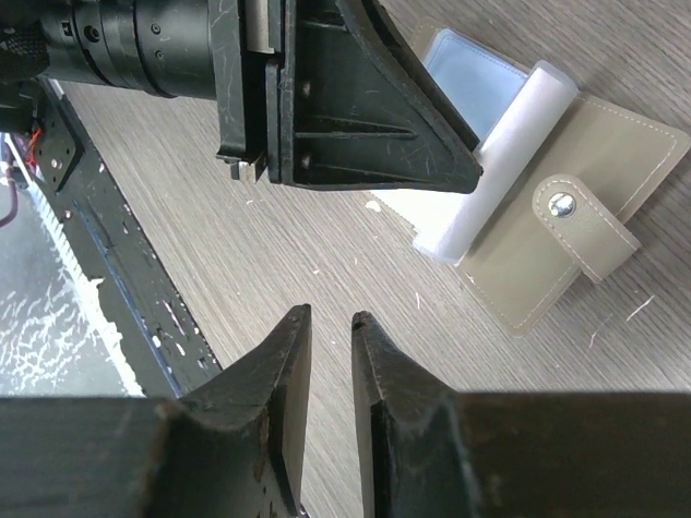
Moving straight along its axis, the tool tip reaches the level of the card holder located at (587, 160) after 8.4 centimeters.
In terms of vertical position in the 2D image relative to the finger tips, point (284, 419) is further down.
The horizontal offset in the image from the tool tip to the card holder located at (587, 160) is 11.3 centimeters right.
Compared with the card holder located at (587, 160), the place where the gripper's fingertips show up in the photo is lower.
